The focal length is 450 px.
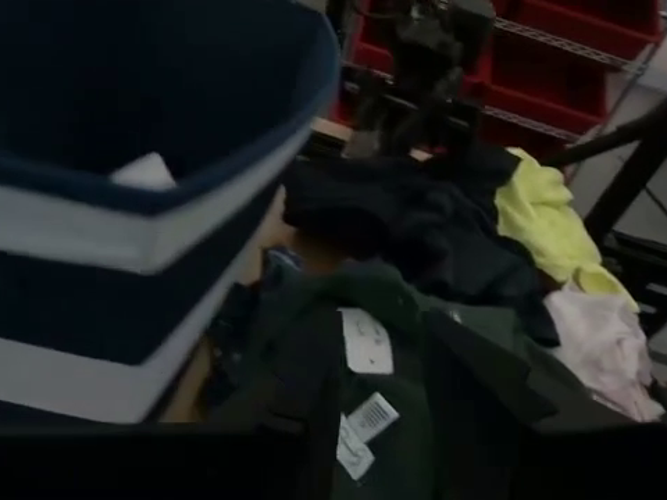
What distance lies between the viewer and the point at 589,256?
23.00 inches

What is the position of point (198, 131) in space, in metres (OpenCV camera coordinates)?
(-0.153, -0.134, 0.512)

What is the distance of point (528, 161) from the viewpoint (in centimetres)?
66.1

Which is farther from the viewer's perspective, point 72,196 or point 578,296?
point 578,296

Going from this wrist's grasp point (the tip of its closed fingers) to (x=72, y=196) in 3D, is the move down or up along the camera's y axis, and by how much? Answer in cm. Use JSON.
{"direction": "up", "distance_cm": 3.6}

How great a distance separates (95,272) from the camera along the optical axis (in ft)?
0.524

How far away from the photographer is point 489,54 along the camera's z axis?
6.326ft

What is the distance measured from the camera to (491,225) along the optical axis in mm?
555

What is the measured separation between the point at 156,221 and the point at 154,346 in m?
0.084

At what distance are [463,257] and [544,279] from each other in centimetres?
13.8

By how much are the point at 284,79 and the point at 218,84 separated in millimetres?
71

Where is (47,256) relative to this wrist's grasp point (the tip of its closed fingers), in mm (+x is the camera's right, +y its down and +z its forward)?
(-111, -18, 46)

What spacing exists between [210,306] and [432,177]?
37.4cm

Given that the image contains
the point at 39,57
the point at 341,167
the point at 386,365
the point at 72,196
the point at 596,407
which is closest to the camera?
the point at 596,407

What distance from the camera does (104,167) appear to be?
0.548 meters

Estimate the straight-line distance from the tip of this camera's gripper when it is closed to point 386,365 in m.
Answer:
0.189

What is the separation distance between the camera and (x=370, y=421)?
10.56 inches

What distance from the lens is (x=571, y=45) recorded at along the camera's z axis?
175.9 cm

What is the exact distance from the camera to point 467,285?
1.488ft

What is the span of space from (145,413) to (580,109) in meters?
2.129

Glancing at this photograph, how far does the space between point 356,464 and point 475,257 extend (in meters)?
0.292

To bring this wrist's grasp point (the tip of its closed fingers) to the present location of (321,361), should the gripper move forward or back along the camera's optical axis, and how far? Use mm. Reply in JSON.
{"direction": "back", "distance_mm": 32}

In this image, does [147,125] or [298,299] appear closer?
[298,299]

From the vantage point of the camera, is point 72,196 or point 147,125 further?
point 147,125

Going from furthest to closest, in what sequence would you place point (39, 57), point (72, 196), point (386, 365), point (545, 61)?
point (545, 61), point (39, 57), point (386, 365), point (72, 196)

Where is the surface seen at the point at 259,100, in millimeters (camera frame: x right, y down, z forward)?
(-80, -160, 485)

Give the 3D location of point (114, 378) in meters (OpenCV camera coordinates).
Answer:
(-0.102, 0.060, 0.211)
